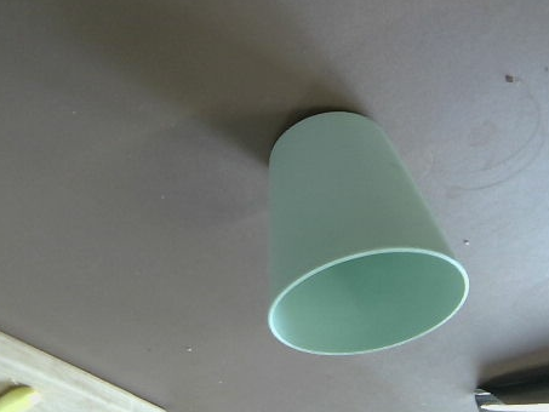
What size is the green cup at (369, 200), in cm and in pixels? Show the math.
Real size ≈ 9.9 cm
Edges: (369, 119), (369, 350)
Size in pixels = 350 − 119 = 231 px
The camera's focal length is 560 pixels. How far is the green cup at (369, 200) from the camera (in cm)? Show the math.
Distance = focal length × real size / size in pixels = 560 × 9.9 / 231 = 24.0 cm
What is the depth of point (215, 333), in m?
0.386
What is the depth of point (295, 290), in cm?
24.5
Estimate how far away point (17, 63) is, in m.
0.219
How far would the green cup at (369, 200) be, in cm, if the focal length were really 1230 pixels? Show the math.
Distance = focal length × real size / size in pixels = 1230 × 9.9 / 231 = 52.7 cm
